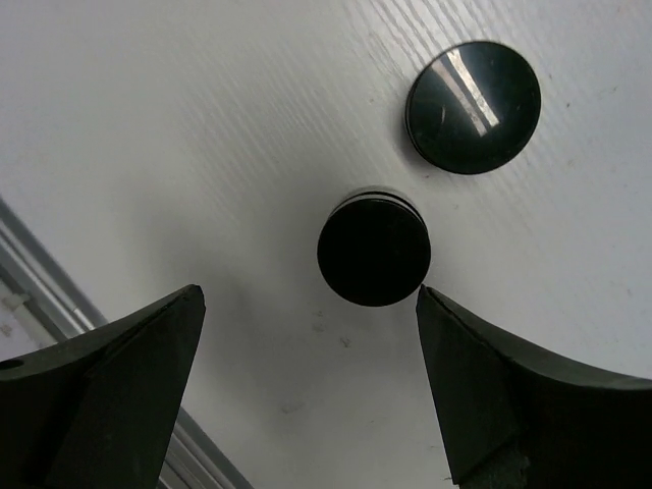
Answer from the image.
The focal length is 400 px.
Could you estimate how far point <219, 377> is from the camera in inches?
8.8

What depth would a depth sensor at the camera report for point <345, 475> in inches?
9.2

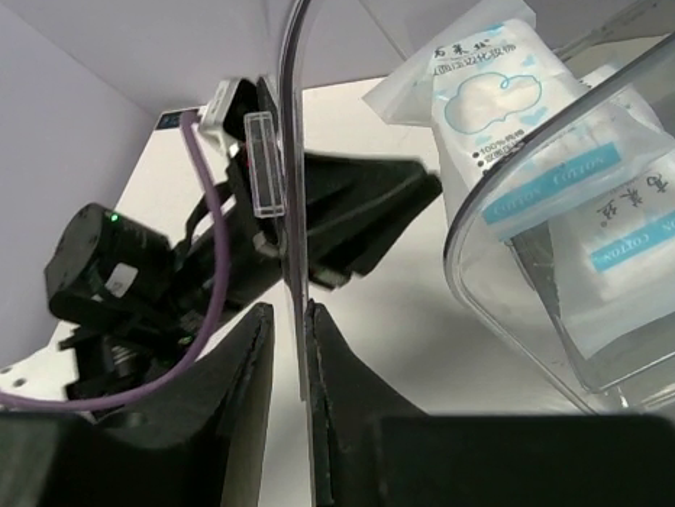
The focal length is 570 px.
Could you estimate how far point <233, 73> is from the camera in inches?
31.0

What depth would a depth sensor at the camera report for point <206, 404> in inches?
3.2

